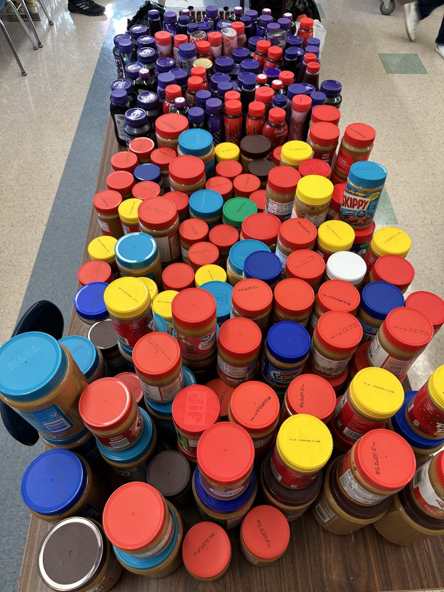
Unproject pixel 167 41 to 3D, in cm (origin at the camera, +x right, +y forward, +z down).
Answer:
(-23, 164, -109)

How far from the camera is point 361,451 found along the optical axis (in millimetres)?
649

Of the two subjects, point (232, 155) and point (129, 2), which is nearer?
point (232, 155)

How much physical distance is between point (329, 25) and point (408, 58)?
33.5 inches

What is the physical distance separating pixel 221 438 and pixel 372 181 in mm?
724

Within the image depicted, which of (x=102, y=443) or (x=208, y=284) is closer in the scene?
(x=102, y=443)

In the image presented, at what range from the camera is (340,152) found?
121 centimetres

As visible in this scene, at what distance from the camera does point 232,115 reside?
4.50 ft

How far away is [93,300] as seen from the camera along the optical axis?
3.23ft

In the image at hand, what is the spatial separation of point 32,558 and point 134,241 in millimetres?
725

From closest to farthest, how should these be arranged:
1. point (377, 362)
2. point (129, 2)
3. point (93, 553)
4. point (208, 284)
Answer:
1. point (93, 553)
2. point (377, 362)
3. point (208, 284)
4. point (129, 2)

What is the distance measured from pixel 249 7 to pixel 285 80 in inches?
50.9

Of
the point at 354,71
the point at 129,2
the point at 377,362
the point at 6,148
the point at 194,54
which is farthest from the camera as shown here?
the point at 129,2

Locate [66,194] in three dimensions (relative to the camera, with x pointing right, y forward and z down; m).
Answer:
(-0.94, 2.32, -0.62)

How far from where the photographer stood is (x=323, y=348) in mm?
818

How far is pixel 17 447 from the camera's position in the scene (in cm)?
149

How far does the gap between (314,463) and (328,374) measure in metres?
0.26

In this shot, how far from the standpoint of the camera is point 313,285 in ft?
3.07

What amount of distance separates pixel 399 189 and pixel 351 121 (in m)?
0.73

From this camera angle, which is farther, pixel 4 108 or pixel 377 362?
pixel 4 108

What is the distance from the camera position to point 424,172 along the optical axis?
2457 millimetres

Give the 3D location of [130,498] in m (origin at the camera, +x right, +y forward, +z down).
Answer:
(-0.15, 0.63, 0.33)

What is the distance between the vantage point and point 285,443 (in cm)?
67
